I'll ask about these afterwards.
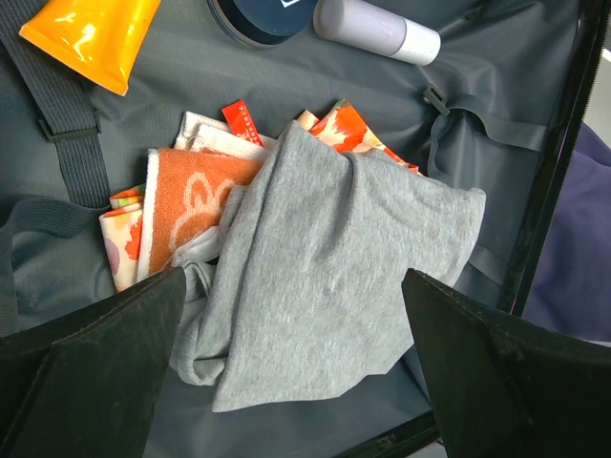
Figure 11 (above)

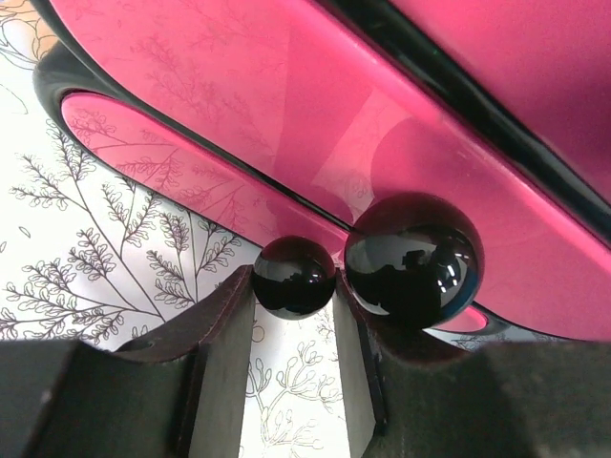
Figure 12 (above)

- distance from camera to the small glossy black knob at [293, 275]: 127 mm
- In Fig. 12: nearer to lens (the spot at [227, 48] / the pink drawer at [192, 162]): the spot at [227, 48]
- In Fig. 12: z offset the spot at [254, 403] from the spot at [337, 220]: 33 mm
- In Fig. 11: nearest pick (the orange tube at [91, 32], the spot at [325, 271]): the orange tube at [91, 32]
